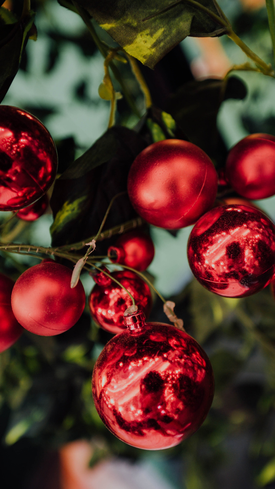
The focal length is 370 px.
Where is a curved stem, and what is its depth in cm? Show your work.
Position in the image: (140, 80)
Endpoints: (124, 49), (150, 106)
Span in the image = √((150 - 124)² + (106 - 49)²) = 63 px
Physical span ≈ 3.9 cm
Depth = focal length · physical span / span in the image = 370 · 3.9 / 63 = 22.9 cm
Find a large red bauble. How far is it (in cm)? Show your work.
Position in the image: (153, 384)
Endpoints: (140, 311), (162, 448)
Span in the image = √((162 - 140)² + (448 - 311)²) = 139 px
Physical span ≈ 6.1 cm
Depth = focal length · physical span / span in the image = 370 · 6.1 / 139 = 16.2 cm
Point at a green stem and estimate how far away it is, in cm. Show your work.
Position in the image: (105, 54)
Endpoints: (74, 1), (139, 118)
Span in the image = √((139 - 74)² + (118 - 1)²) = 134 px
Physical span ≈ 7.7 cm
Depth = focal length · physical span / span in the image = 370 · 7.7 / 134 = 21.3 cm
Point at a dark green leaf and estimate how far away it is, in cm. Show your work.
Position in the image: (94, 187)
Endpoints: (58, 245), (131, 130)
Span in the image = √((131 - 58)² + (245 - 130)²) = 136 px
Physical span ≈ 8.1 cm
Depth = focal length · physical span / span in the image = 370 · 8.1 / 136 = 22.0 cm
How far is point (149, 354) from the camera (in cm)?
16.3
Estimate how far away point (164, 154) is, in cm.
18.5
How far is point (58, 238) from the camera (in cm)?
21.3
